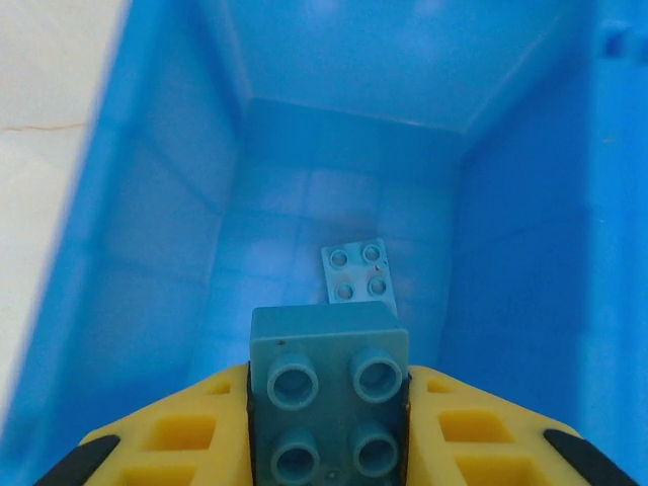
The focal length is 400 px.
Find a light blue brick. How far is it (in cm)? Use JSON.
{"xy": [329, 382], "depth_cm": 7.3}
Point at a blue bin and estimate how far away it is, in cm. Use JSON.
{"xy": [467, 132], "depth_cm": 21.5}
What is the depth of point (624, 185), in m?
0.111
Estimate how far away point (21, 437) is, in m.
0.093
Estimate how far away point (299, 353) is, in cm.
7.2
